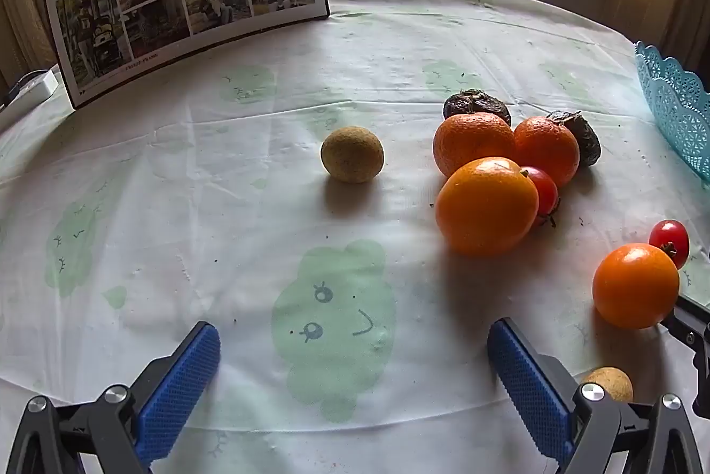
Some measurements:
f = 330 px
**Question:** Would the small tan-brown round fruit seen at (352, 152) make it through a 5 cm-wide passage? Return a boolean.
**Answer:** True

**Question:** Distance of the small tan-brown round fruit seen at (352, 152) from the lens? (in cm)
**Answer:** The depth is 14.2 cm.

